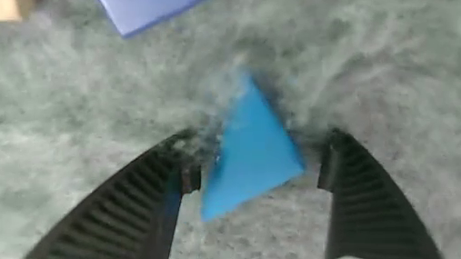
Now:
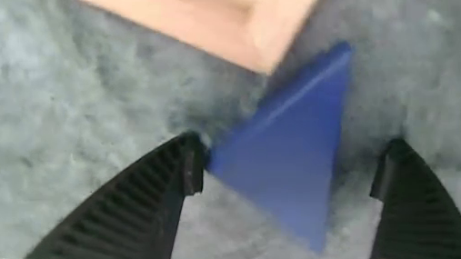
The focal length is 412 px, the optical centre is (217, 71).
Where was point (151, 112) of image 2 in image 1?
out of view
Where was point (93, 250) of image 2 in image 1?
on the gripper
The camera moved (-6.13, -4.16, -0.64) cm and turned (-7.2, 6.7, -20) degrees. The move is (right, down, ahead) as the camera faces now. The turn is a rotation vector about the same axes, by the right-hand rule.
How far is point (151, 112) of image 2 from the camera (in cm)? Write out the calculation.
Same point in image 1: out of view, so can't triangulate
Depth ~ 11.4 cm
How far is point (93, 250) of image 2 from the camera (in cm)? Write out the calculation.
Same point in image 1: it moves with the camera, so can't triangulate
Depth ~ 8.0 cm
